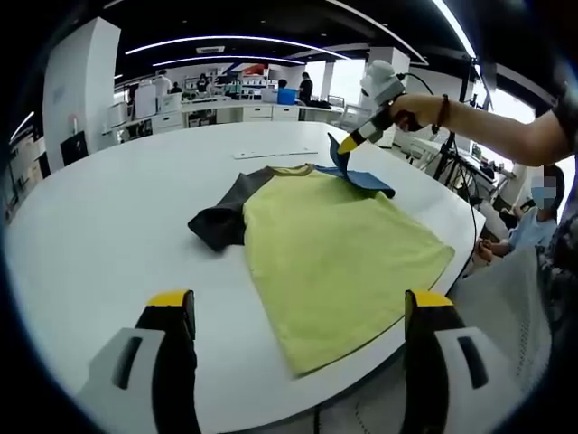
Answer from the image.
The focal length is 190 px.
What distance separates the surface at (x=237, y=282) from the camera in inches? Format: JSON -> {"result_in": 9.1}
Please estimate how far the blue sleeve located at (x=361, y=176) lies from the yellow T-shirt located at (x=335, y=253). [inches] Format: JSON -> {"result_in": 12.9}
How far from the camera would you say the yellow T-shirt located at (x=335, y=253) is in inches? Format: JSON -> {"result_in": 11.3}
Estimate how far from the lens the blue sleeve located at (x=361, y=176) is. [inches] Format: JSON -> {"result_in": 21.1}
Can you tell if the surface at (x=272, y=254) is more than 6 inches away from the camera? Format: JSON -> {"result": true}
